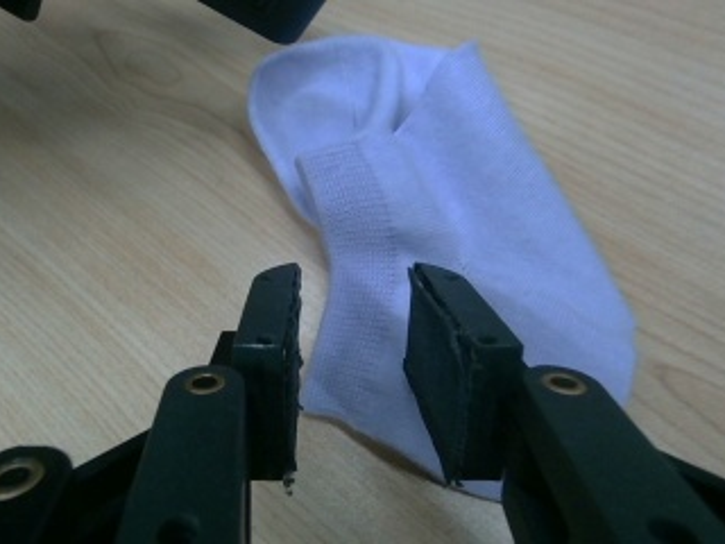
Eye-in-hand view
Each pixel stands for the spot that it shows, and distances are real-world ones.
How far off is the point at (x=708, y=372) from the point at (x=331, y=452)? approx. 93 millimeters
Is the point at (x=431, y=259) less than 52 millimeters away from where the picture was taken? no
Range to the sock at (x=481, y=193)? approx. 136 millimeters
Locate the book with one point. no book in view
